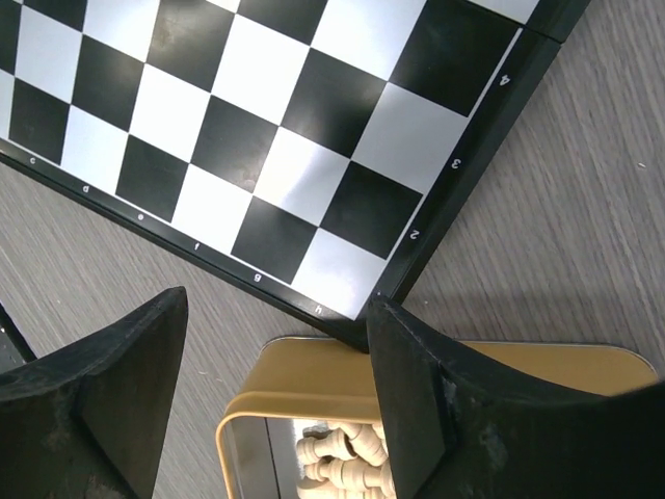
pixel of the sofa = Can't see any sofa.
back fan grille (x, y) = Not in view.
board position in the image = (204, 125)
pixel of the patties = Patties not visible.
